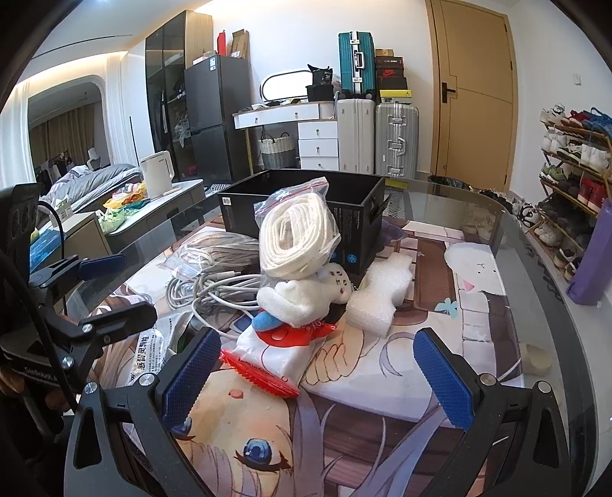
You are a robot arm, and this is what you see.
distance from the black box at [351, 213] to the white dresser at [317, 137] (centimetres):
187
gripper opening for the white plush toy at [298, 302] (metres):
0.03
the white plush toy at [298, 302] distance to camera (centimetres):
14
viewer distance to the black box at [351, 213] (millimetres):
201
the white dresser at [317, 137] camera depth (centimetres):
177
